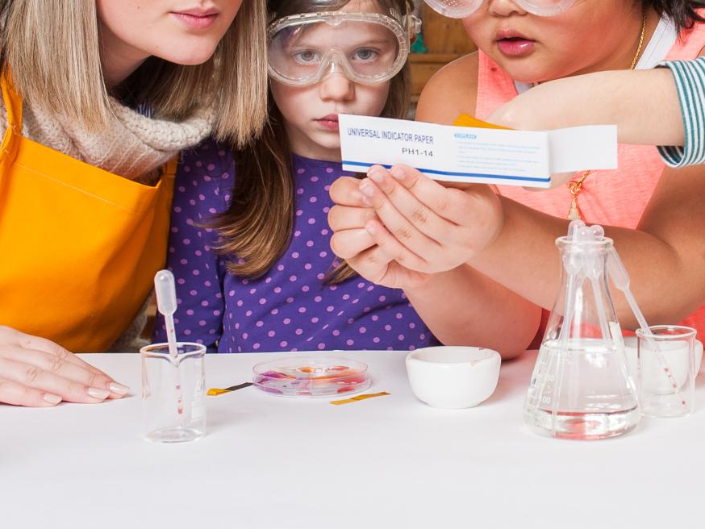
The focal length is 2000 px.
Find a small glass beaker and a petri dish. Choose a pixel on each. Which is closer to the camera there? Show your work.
Small glass beaker: at (173, 393), depth ≈ 140.8 cm
Petri dish: at (311, 376), depth ≈ 156.2 cm
Compare the depths: 140.8 < 156.2
Closer: small glass beaker
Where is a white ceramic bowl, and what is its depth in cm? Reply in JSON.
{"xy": [453, 376], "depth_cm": 146.8}
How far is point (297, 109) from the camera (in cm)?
199.6
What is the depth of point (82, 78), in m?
1.76
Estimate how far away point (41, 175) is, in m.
1.75
